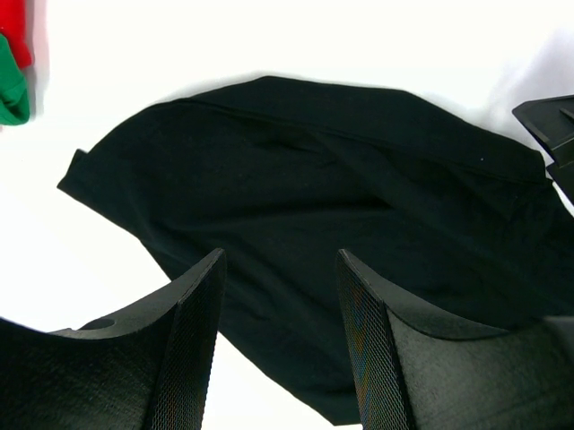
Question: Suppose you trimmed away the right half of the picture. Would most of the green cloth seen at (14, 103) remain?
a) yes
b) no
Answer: a

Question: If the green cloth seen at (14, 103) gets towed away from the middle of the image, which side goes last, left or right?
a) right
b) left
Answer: a

